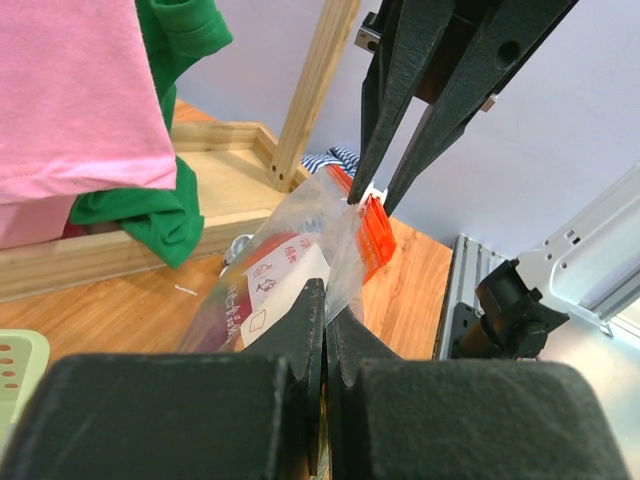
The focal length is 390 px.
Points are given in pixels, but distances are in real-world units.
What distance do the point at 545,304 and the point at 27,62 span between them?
45.4 cm

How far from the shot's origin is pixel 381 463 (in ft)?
0.10

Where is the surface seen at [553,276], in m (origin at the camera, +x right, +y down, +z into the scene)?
(0.232, 0.034, 0.396)

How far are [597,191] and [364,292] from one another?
0.44m

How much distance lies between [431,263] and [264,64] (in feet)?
1.58

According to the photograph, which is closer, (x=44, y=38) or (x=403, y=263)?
(x=44, y=38)

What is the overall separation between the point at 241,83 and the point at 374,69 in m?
0.65

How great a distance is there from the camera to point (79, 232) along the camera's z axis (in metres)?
0.38

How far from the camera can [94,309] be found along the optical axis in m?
0.38

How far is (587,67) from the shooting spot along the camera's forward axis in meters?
0.57

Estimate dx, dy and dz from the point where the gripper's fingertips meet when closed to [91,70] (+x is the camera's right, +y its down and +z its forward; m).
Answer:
(-0.118, -0.106, 0.046)

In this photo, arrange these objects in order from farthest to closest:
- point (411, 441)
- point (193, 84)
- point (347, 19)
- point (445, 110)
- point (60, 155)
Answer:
point (193, 84) → point (347, 19) → point (60, 155) → point (445, 110) → point (411, 441)

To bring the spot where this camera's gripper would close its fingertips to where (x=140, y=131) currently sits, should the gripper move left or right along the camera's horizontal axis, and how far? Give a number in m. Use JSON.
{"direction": "left", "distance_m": 0.106}

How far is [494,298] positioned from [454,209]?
34.0cm

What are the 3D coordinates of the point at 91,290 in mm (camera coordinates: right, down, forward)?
(-240, 48, 396)

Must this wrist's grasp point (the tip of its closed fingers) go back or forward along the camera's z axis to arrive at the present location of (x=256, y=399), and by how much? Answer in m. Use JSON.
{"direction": "back", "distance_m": 0.116}

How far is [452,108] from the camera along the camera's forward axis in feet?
0.50

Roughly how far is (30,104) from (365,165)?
175mm

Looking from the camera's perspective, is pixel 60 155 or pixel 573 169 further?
pixel 573 169

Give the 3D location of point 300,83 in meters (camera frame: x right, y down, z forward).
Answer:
(-0.037, -0.229, 0.556)

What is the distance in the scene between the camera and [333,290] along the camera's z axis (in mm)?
126

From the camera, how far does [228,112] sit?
814 mm

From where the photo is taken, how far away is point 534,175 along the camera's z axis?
2.190ft

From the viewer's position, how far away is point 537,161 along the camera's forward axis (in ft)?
2.15

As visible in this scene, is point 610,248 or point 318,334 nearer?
point 318,334

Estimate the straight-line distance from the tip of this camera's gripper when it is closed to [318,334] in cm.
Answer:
5.6

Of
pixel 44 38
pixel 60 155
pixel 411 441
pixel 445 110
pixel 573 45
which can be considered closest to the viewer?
pixel 411 441
